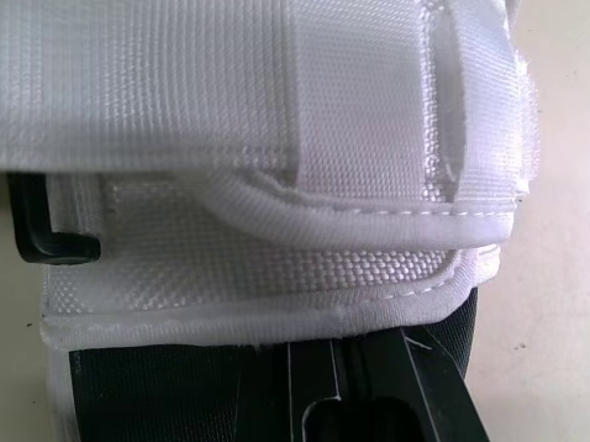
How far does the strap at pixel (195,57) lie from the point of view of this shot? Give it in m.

0.060 metres or so.

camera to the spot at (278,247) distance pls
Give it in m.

The spot at (278,247) sits about 0.067 metres away.

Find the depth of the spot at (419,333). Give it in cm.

Close to 6.9 centimetres.

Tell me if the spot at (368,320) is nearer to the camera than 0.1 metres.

Yes

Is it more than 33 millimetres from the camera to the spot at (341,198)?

Yes

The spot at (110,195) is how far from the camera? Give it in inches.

I'd say 2.7 inches.

